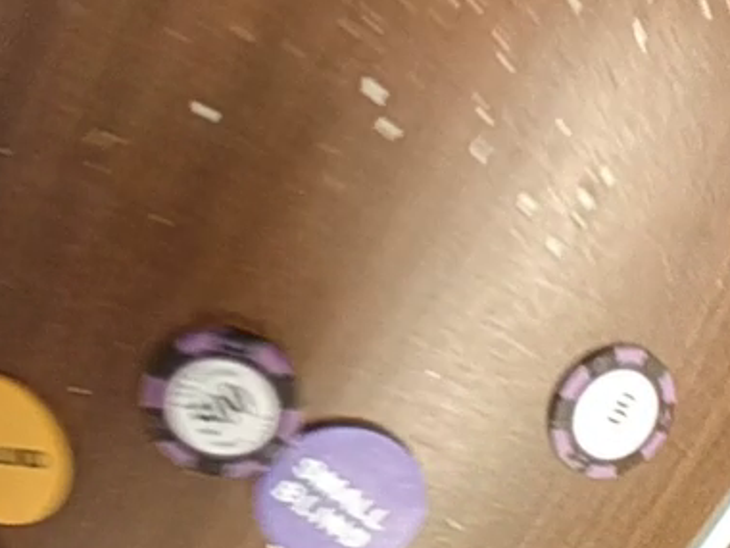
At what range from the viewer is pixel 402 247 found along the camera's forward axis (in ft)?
0.535

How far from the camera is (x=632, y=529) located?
185 millimetres

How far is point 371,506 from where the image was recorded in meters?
0.172

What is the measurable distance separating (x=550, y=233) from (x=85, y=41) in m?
0.130

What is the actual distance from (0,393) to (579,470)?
166mm

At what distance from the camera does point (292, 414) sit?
0.534 feet

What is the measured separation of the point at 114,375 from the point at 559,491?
13.2cm

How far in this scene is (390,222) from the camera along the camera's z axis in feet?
0.530

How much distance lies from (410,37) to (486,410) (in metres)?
0.100

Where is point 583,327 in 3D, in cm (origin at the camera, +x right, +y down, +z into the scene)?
(6.0, 1.5, 17.1)

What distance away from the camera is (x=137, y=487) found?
0.555ft

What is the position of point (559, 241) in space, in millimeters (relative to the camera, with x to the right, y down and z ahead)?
(52, -9, 166)

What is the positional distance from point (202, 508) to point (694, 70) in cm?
18.6

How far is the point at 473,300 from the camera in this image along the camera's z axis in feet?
0.548

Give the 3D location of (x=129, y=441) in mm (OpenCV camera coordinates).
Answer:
(-64, 46, 166)

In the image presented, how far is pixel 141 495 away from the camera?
0.170m

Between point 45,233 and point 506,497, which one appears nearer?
point 45,233

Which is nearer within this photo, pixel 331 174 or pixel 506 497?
pixel 331 174

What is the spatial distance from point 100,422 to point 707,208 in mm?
181

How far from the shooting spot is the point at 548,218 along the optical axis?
0.541 feet
